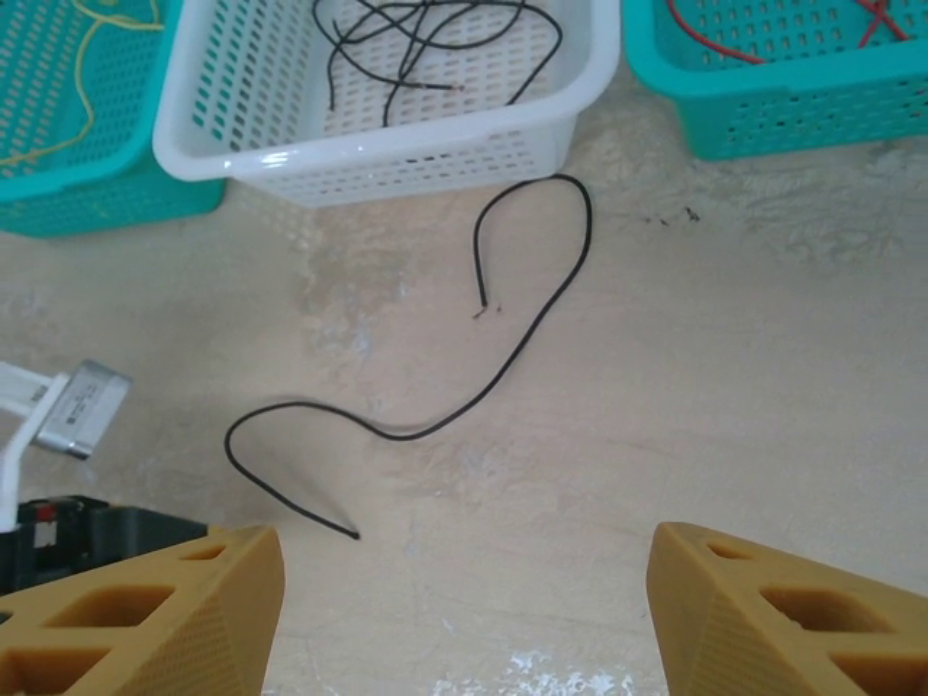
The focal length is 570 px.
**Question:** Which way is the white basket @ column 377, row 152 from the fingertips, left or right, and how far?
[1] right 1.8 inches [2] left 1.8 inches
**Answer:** 2

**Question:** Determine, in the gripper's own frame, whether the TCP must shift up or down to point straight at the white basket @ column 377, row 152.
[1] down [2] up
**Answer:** 2

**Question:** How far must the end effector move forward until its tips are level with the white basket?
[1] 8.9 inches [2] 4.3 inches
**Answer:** 1

